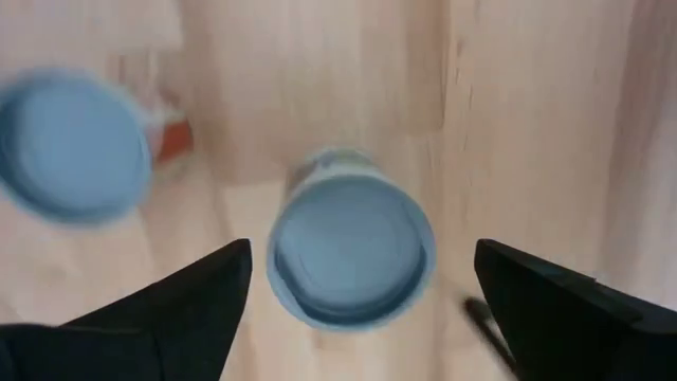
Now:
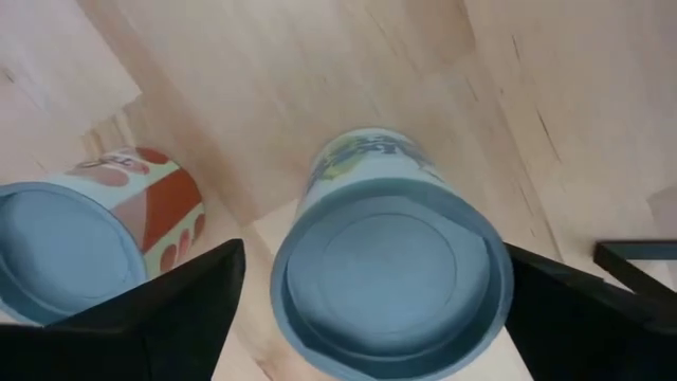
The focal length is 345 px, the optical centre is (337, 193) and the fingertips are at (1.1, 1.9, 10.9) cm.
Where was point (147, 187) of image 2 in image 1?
[165, 124]
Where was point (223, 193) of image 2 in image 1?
[213, 154]
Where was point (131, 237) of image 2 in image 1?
[149, 156]
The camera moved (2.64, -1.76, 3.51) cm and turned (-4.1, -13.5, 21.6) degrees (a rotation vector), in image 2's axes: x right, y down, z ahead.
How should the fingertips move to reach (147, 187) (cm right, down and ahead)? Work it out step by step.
Same point in image 1: (165, 124)
Lens distortion: small
Corrected for the turn = (165, 124) rotated by (4.1, 13.5, -21.6) degrees = (238, 155)
Parallax in x = 238 - 147 = 91 px
Pixels from centre = 238 - 337 = -99 px
Depth = (focal length · move right - pixels from centre · move ahead) / parallax = (345 · 2.64 - (-99) · 3.51) / 91 = (910.8 - (-347.49)) / 91 = 1258.29 / 91 = 13.8 cm
Right of the camera = (x - centre x) · depth / focal length = (147 - 337) · 13.8 / 345 = -7.6 cm
Down from the camera = (y - centre y) · depth / focal length = (187 - 193) · 13.8 / 345 = -0.2 cm
From the fingertips = (right, down, depth) - fingertips = (-7.6, -0.2, 13.8) - (1.1, 1.9, 10.9) = (-8.7, -2.1, 2.9) cm
Is that point where the fingertips would close? no
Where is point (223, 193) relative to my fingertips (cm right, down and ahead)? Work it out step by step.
Same point in image 1: (213, 154)
Lens distortion: small
Corrected for the turn = (213, 154) rotated by (4.1, 13.5, -21.6) degrees = (287, 164)
Parallax in x = 287 - 223 = 64 px
Pixels from centre = 287 - 337 = -50 px
Depth = (focal length · move right - pixels from centre · move ahead) / parallax = (345 · 2.64 - (-50) · 3.51) / 64 = (910.8 - (-175.5)) / 64 = 1086.3 / 64 = 17.0 cm
Right of the camera = (x - centre x) · depth / focal length = (223 - 337) · 17.0 / 345 = -5.6 cm
Down from the camera = (y - centre y) · depth / focal length = (193 - 193) · 17.0 / 345 = 0.0 cm
From the fingertips = (right, down, depth) - fingertips = (-5.6, 0.0, 17.0) - (1.1, 1.9, 10.9) = (-6.7, -1.9, 6.1) cm
Is that point where the fingertips would close? no
